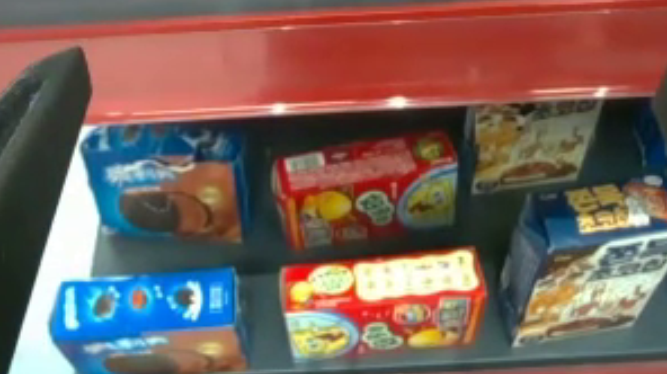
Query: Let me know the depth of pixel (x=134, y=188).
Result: 0.582 metres
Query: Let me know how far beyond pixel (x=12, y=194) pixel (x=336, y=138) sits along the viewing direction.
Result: 0.498 metres
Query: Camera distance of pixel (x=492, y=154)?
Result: 0.607 metres
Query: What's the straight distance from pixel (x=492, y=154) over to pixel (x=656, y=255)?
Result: 0.159 metres
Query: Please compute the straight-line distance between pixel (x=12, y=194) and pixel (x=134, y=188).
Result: 0.499 metres
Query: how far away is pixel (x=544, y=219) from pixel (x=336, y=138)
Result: 0.189 metres
